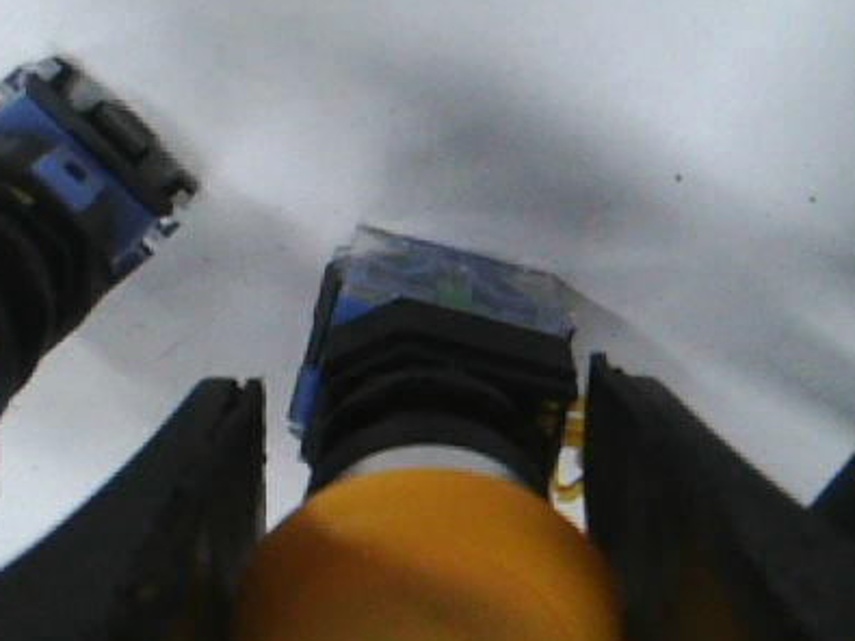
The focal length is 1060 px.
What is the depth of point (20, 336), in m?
0.117
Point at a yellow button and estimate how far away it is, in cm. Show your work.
Location: (427, 613)
Endpoints: (234, 622), (617, 622)
Size in pixels = 617 − 234 = 383 px
Real size ≈ 3.6 cm
Depth = focal length × real size / size in pixels = 1060 × 3.6 / 383 = 10.0 cm
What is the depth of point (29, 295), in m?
0.120
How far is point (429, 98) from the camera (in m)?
0.159
